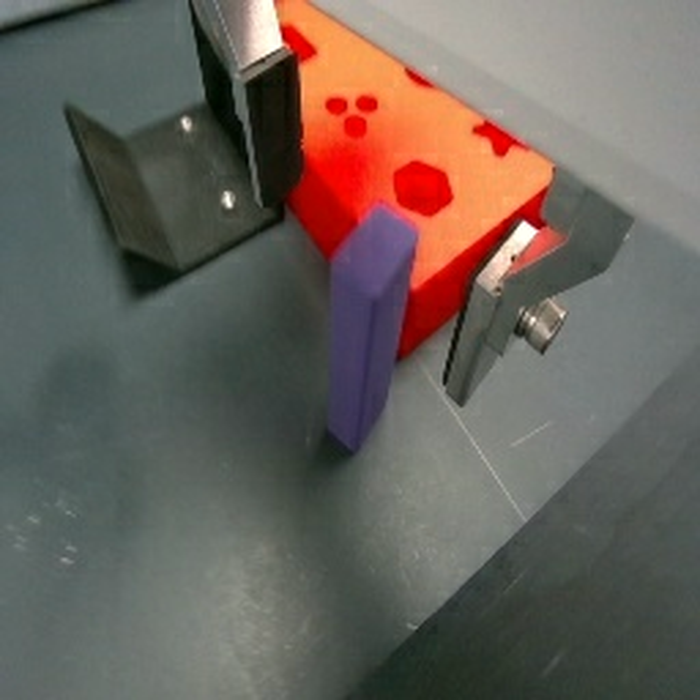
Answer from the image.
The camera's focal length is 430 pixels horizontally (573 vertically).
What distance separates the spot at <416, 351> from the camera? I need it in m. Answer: 0.258 m.
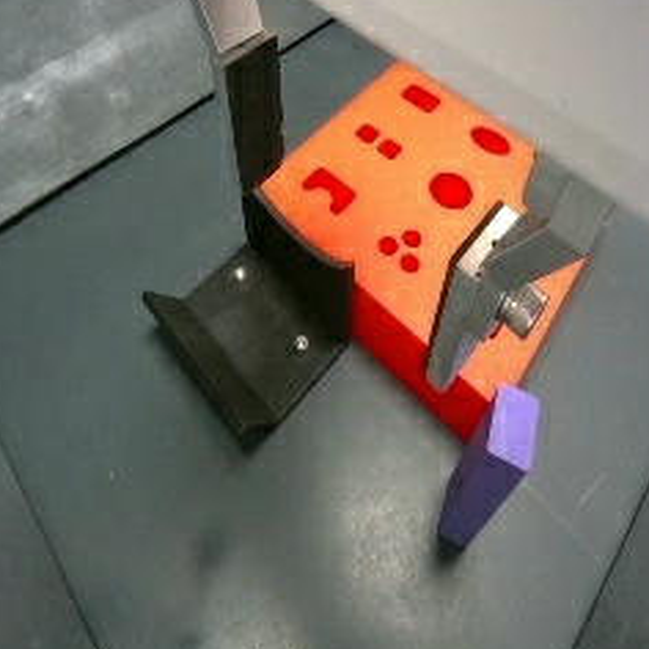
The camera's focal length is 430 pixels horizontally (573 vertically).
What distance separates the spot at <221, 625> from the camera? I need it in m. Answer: 0.255 m.
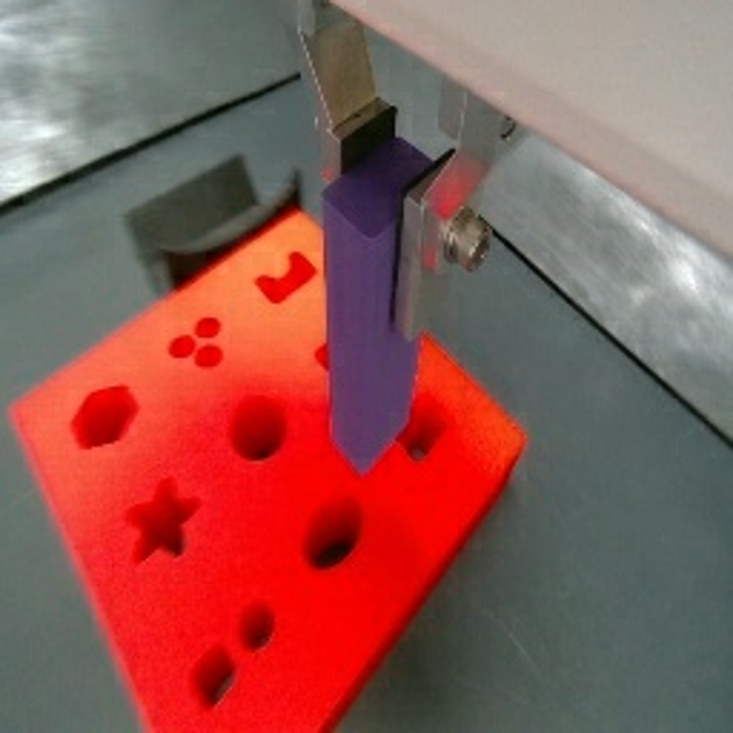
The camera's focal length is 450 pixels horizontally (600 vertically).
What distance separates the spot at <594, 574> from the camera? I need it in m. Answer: 0.291 m.
